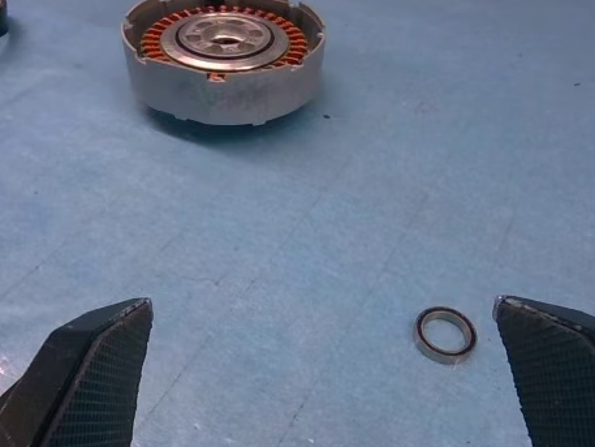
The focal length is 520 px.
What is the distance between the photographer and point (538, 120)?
0.278m

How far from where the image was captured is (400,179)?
0.766 feet

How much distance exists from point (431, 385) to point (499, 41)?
0.830 feet

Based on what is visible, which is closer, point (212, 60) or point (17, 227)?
point (17, 227)

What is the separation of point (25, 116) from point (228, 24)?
109 millimetres

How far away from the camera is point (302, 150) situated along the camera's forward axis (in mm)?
240

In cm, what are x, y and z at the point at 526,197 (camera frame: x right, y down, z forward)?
(10.0, -1.1, 23.3)

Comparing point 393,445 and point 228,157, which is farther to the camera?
point 228,157

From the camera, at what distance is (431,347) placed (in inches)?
6.69

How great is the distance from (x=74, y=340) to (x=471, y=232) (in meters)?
0.176

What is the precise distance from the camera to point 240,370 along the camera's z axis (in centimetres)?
16.1

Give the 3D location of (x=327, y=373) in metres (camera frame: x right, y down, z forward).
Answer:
(0.010, 0.048, 0.163)

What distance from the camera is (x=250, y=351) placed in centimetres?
16.6

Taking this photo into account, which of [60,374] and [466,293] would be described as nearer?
[60,374]

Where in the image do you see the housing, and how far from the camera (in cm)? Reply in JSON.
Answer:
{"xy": [224, 56], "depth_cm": 24.0}

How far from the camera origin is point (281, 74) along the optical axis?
235 millimetres

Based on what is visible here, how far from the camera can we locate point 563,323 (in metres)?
0.083

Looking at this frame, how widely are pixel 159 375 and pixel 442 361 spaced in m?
0.092
